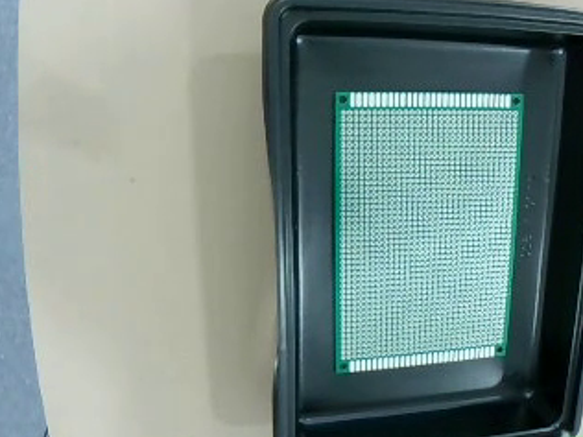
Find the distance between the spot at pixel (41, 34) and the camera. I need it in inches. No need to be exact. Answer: 9in
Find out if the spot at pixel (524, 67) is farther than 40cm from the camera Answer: no
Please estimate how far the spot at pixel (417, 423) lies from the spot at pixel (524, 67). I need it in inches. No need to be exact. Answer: 6in
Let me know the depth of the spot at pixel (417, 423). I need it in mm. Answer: 278mm
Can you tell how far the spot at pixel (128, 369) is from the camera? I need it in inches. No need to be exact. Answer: 11in
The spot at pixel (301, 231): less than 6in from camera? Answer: no
